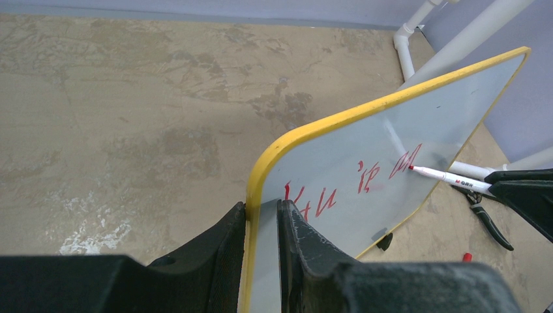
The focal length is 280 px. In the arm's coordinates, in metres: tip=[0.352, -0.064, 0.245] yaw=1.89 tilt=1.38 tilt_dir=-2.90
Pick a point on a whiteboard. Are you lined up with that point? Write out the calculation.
Whiteboard: at (332, 166)
Where the gripper would land if it went straight down: (265, 205)
Gap right in the picture ~ 0.037 m
Gap up in the picture ~ 0.025 m
Picture right, in the arm's axes = (cos(yaw), sin(yaw)) = (cos(1.89), sin(1.89)) = (-0.314, 0.949)
Picture up, in the arm's axes = (-sin(yaw), cos(yaw)) = (-0.949, -0.314)
Move = gap right * picture right + gap up * picture up = 0.037 * (-0.314, 0.949) + 0.025 * (-0.949, -0.314) = (-0.035, 0.027) m
Goal = tip + move = (0.352, -0.064) + (-0.035, 0.027) = (0.317, -0.037) m
Length of the move = sqrt((-0.035)**2 + 0.027**2) = 0.044 m
Lined up (within 0.02 m)? 0.044 >= 0.02, so no
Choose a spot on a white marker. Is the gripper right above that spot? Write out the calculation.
White marker: at (454, 179)
Where the gripper would land if it went straight down: (265, 205)
Gap right in the picture ~ 0.197 m
Gap up in the picture ~ 0.062 m
Picture right, in the arm's axes = (cos(yaw), sin(yaw)) = (cos(1.89), sin(1.89)) = (-0.314, 0.949)
Picture up, in the arm's axes = (-sin(yaw), cos(yaw)) = (-0.949, -0.314)
Move = gap right * picture right + gap up * picture up = 0.197 * (-0.314, 0.949) + 0.062 * (-0.949, -0.314) = (-0.121, 0.167) m
Goal = tip + move = (0.352, -0.064) + (-0.121, 0.167) = (0.231, 0.103) m
Length of the move = sqrt((-0.121)**2 + 0.167**2) = 0.206 m
Lined up (within 0.02 m)? 0.206 >= 0.02, so no
